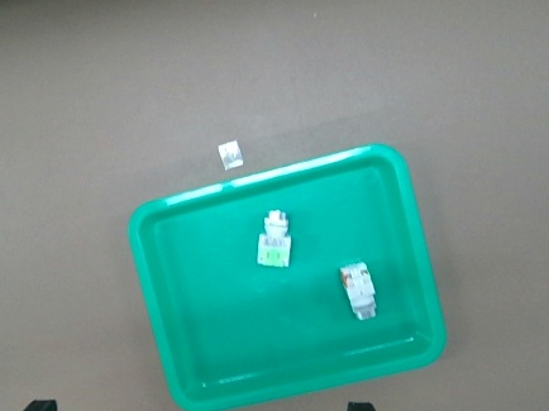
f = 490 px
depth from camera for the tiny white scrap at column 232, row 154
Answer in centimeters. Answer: 59.9
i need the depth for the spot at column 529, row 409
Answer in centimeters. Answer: 61.4
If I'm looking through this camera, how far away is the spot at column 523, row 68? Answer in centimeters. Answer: 59.1
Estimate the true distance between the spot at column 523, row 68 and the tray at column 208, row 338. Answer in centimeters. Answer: 49.1
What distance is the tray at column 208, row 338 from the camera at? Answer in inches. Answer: 24.0
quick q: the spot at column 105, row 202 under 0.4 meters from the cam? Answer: no
